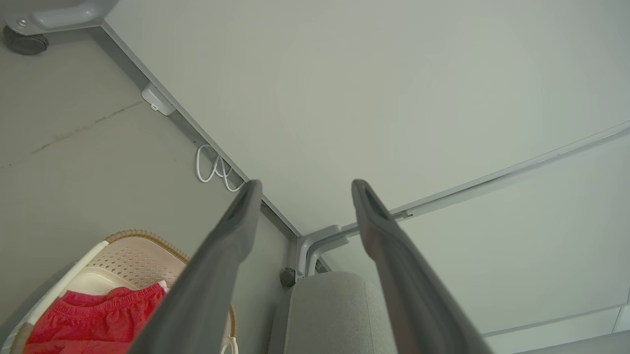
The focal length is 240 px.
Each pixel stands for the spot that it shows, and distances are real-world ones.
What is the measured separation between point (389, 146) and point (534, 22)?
1.438 feet

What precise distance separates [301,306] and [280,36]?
2.317ft

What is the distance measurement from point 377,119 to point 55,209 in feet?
2.401

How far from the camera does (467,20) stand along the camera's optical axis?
0.530m

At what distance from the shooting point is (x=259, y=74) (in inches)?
24.54

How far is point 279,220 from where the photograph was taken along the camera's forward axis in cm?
102.6

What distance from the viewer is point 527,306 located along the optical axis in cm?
115.8

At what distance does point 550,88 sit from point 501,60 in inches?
6.67

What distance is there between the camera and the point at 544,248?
0.923 meters

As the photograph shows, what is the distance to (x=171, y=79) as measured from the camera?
0.639 meters

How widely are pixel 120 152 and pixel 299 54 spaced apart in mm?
488

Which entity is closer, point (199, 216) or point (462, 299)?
point (199, 216)

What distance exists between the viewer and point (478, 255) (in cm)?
98.2

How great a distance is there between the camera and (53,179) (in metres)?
0.419

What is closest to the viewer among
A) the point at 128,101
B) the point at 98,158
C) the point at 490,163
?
the point at 98,158

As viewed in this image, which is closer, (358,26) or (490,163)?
(358,26)

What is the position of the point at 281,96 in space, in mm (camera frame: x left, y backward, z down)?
(91, -653, -203)

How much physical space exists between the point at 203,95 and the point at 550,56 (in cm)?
89.7

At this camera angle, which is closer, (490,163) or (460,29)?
(460,29)

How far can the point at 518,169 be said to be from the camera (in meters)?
0.745

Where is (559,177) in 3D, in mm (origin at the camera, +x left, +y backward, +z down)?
(-790, -740, 21)

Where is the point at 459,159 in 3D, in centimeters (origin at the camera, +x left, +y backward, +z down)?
(-45.2, -74.2, -3.6)

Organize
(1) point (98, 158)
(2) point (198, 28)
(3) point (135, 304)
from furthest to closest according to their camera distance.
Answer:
1. (2) point (198, 28)
2. (1) point (98, 158)
3. (3) point (135, 304)
